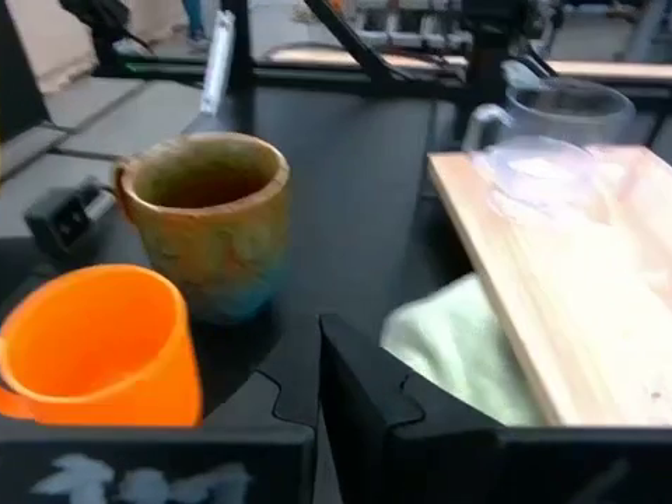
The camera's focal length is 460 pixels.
Tell me which of the orange mug at (91, 354) and the brown mug at (203, 186) is more distant from the lens. brown mug
Can I get the width of the brown mug at (203, 186) in cm? Just the number. 9.2
please estimate depth for the wooden board at (601, 279)
I need it in cm. Just the number. 29.0
Report the longest visible dimension of the brown mug at (203, 186). I need it in cm. Just the number. 12.9
